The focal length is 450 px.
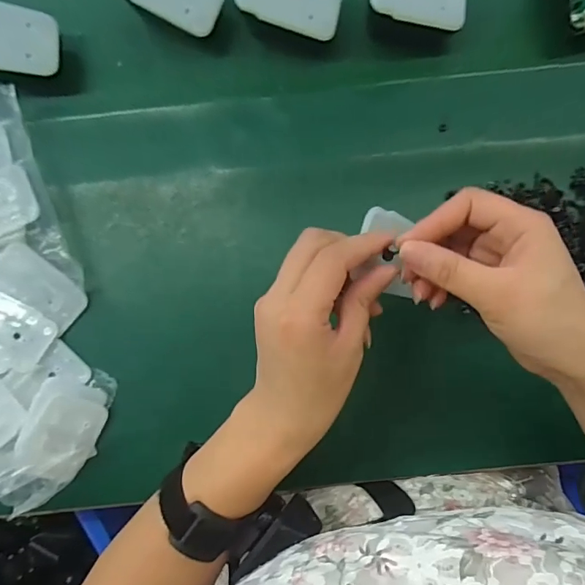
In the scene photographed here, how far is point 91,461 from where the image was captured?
0.352 metres

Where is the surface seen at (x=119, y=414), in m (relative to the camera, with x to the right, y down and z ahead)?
(-0.132, 0.098, 0.359)

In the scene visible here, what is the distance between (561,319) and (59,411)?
13.46 inches

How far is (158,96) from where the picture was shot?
379 millimetres

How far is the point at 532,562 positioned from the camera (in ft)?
0.557

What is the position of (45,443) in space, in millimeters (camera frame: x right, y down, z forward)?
(-176, 112, 338)

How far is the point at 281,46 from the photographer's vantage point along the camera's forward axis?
1.228ft

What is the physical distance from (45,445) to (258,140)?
27.5 cm

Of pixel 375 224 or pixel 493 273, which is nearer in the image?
pixel 493 273

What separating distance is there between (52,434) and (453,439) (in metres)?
0.350

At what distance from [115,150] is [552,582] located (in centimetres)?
38.8

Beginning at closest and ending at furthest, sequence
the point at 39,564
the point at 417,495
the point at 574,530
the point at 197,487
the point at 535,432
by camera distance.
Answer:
the point at 574,530 → the point at 197,487 → the point at 417,495 → the point at 535,432 → the point at 39,564

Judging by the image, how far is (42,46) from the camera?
0.363 m

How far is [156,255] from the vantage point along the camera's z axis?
0.361 m

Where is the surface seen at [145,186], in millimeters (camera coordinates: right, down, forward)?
(-107, -76, 369)

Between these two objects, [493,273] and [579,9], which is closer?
[493,273]

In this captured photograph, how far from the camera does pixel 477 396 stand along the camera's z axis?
1.388ft

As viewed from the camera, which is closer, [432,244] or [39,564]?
[432,244]

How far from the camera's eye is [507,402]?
0.409 metres

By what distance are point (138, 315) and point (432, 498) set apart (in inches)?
10.21

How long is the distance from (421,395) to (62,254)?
0.336 meters

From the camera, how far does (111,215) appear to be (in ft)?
1.206

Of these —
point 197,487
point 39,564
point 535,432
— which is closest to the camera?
point 197,487
